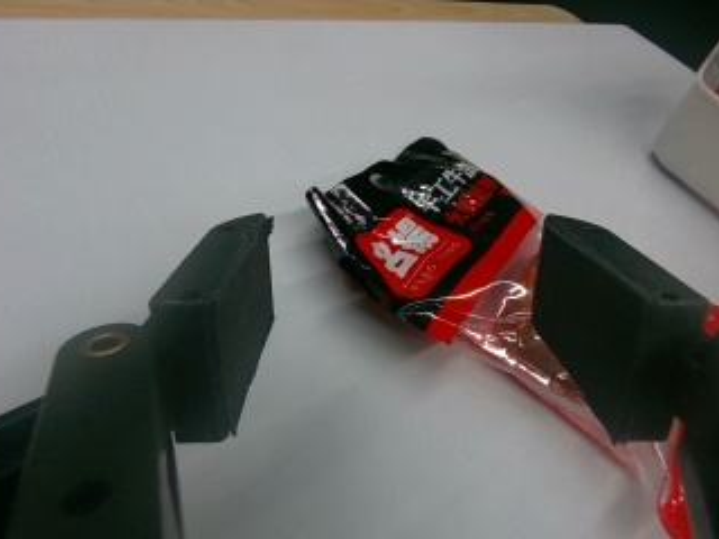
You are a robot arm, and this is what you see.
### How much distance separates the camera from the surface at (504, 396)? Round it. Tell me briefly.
About 15 centimeters from the camera.

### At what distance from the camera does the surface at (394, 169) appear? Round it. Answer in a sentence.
The depth is 20 centimeters.

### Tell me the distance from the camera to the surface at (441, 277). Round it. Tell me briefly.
Depth: 16 centimeters.

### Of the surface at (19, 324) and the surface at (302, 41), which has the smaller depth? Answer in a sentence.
The surface at (19, 324) sits closer.

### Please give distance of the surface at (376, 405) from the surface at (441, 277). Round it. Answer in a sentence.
My estimate is 5 centimeters.

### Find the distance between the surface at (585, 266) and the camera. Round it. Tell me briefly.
About 9 centimeters from the camera.

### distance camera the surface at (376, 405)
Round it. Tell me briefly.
Close to 14 centimeters.

